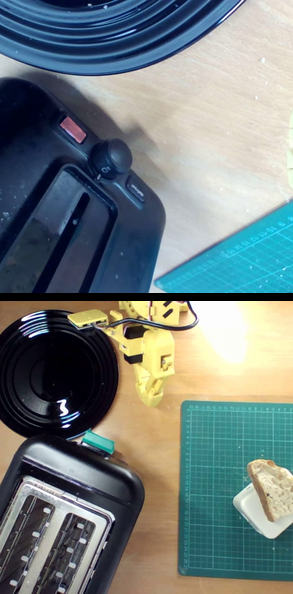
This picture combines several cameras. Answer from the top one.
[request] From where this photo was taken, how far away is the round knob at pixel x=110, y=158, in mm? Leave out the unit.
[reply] 277
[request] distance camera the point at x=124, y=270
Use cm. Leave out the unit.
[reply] 26.9
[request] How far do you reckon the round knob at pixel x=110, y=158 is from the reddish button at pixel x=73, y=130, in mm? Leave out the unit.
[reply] 45
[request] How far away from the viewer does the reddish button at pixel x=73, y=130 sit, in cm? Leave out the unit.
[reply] 28.1
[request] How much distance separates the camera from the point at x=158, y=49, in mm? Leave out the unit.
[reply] 245
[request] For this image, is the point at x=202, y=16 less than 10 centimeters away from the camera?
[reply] no
